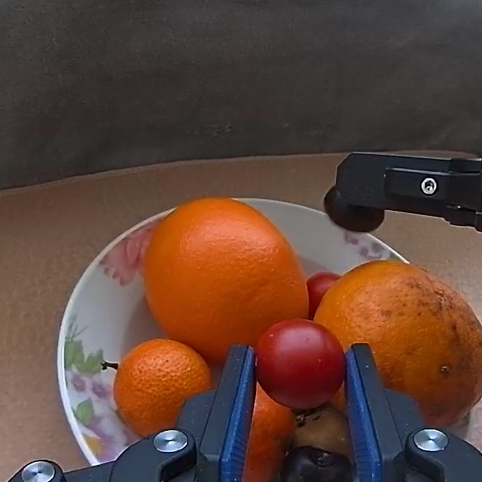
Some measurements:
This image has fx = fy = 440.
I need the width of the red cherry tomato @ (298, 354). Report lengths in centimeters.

2.4 centimeters.

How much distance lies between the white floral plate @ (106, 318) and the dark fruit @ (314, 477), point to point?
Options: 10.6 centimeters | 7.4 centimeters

10.6 centimeters

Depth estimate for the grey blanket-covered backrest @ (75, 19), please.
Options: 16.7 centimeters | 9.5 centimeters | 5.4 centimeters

16.7 centimeters

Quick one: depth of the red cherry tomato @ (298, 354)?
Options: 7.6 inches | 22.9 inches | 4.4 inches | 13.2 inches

4.4 inches

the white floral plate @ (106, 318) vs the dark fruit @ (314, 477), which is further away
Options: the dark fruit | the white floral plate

the white floral plate

